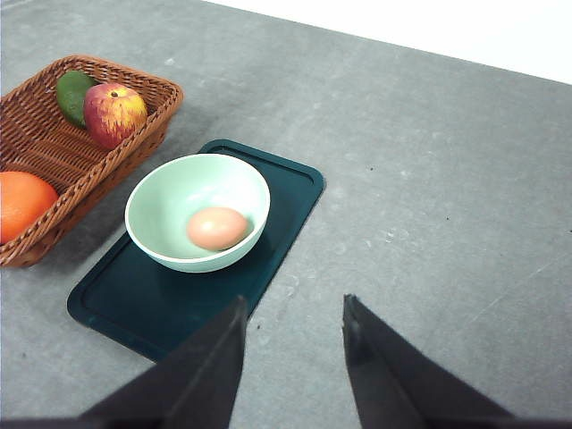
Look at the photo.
Prompt: Quick check: how far is the tan egg at x=216, y=228 from the green avocado at x=74, y=89? In centimeters, please. Digits only.
Response: 27.5

Prompt: Which one is closer up, the green avocado at x=74, y=89 or the bowl at x=171, y=201?
Response: bowl

Prompt: Which has the larger depth value, the basket at x=63, y=152 or the tan egg at x=216, y=228?
Response: basket

Prompt: Who's closer to the camera, the point at x=93, y=231 or the point at x=132, y=326?
Response: point at x=132, y=326

Prompt: Can you tell how far the point at x=48, y=74 is from the camera? In centimeters, please. Digits only.
Response: 51.1

